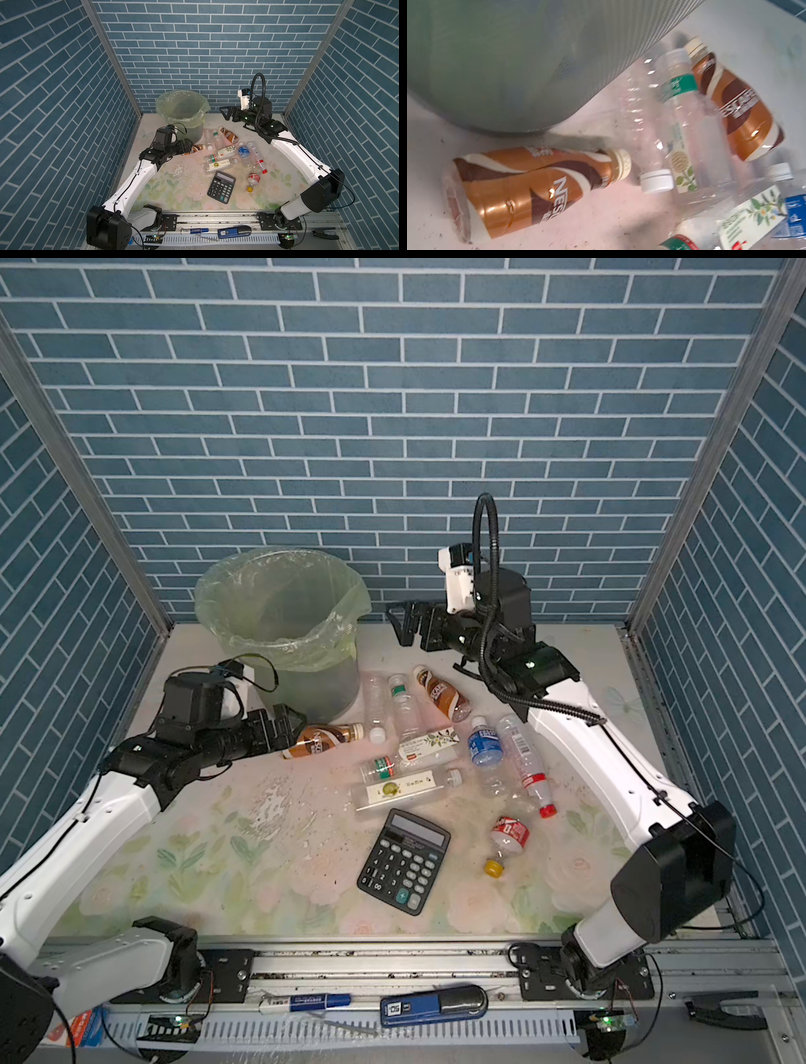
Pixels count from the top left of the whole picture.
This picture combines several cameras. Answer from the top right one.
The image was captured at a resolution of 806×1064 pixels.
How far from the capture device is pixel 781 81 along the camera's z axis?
0.542 metres

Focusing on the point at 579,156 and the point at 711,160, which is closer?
the point at 579,156

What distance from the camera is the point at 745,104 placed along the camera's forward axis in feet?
1.202

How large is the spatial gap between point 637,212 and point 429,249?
20.1cm

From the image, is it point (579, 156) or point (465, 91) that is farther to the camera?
point (579, 156)

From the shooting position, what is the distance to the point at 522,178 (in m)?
0.194

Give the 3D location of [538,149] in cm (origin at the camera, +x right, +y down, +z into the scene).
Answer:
(-5.5, 2.0, 22.1)

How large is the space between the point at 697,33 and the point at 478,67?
0.377 metres

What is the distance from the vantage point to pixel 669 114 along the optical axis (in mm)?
322

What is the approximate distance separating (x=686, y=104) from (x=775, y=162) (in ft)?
0.774

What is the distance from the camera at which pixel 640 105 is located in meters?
0.352

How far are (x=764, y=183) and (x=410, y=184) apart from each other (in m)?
0.368

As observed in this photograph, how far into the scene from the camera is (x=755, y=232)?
0.976 feet

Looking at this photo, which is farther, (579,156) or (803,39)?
(803,39)

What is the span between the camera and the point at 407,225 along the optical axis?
0.197m

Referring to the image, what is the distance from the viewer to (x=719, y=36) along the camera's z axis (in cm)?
48.4

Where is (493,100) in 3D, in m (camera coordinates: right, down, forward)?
(-0.075, -0.013, 0.186)
